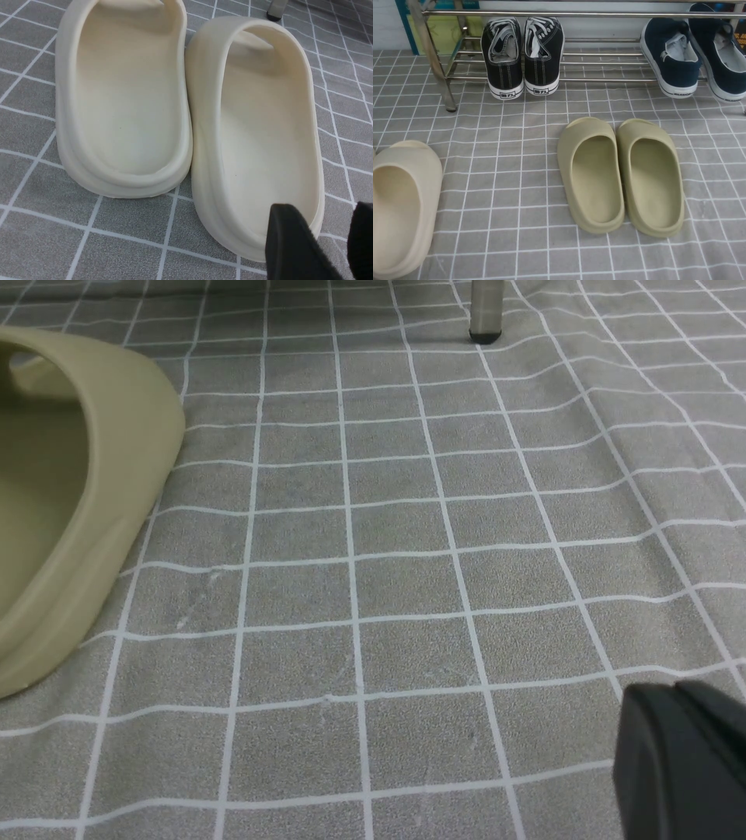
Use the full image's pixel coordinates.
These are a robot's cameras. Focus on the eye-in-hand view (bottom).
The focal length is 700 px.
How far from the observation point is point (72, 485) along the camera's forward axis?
1.142ft

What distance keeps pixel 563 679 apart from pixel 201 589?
0.526 ft

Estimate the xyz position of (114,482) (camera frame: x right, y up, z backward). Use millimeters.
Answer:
(-114, 34, -317)

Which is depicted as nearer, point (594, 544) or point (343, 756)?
point (343, 756)

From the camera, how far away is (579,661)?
277mm

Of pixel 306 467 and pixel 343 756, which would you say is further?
pixel 306 467

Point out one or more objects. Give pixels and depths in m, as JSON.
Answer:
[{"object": "rack leg", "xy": [485, 311], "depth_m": 0.474}, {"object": "grey checked cloth", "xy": [420, 591], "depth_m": 0.309}]

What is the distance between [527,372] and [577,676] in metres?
0.25

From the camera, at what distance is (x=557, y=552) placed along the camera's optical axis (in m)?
0.33

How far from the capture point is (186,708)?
10.50 inches

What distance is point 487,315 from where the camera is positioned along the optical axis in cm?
47.5

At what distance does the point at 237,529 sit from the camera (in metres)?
0.35

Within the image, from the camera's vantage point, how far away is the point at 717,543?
324mm

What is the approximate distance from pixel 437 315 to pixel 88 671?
14.26 inches

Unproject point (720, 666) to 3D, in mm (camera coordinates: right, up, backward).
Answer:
(135, -42, -273)

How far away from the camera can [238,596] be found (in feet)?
1.02

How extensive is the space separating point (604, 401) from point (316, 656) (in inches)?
9.24

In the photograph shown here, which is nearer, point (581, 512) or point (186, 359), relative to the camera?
point (581, 512)
